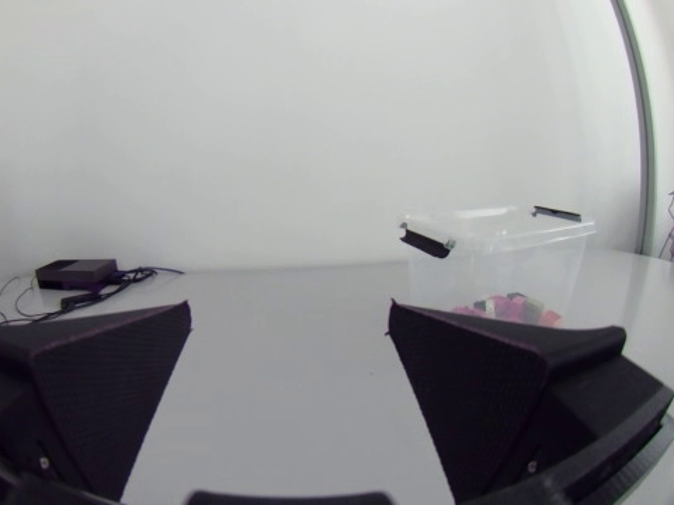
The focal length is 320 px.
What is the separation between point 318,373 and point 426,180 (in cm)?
58.3

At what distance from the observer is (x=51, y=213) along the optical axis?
2.223 feet

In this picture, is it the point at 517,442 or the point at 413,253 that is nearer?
the point at 517,442

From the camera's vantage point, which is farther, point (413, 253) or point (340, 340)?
point (340, 340)

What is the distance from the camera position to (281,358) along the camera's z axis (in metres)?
0.42

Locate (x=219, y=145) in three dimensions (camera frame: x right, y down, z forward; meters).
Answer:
(-0.281, -0.261, 0.704)

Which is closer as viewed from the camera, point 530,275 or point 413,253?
point 530,275

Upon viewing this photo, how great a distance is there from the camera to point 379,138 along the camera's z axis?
74.6 cm

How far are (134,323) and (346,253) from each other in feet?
2.47

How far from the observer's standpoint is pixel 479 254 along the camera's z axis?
30.1 cm

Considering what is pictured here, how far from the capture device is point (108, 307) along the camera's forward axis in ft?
1.77

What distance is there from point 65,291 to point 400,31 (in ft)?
3.68

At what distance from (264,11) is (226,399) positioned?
83.5cm

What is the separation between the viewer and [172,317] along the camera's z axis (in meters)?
0.08

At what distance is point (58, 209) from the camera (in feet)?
2.23

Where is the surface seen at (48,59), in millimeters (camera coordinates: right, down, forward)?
(-879, -599, 538)

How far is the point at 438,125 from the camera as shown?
2.472ft
